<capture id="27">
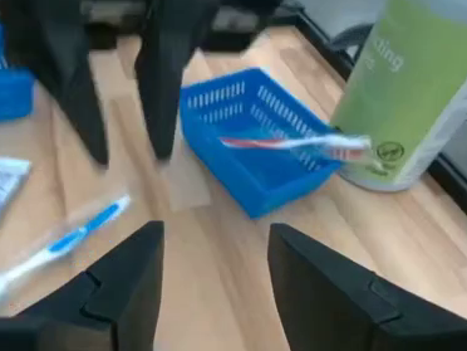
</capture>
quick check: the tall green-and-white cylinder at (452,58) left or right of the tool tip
right

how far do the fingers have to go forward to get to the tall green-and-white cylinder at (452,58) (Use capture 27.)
about 22.0 cm

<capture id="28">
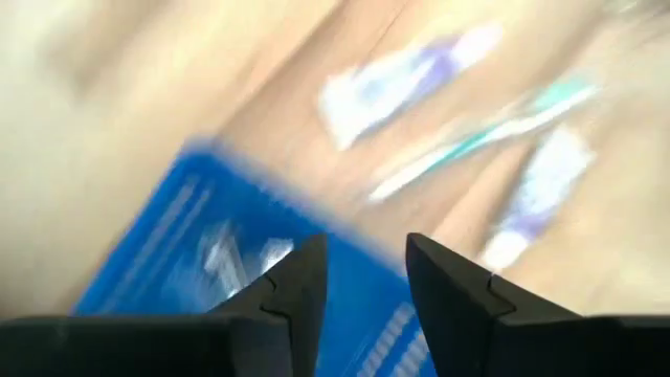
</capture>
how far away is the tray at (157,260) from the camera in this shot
about 18.6 cm

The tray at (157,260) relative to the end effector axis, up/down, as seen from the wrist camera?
down: 4.4 cm

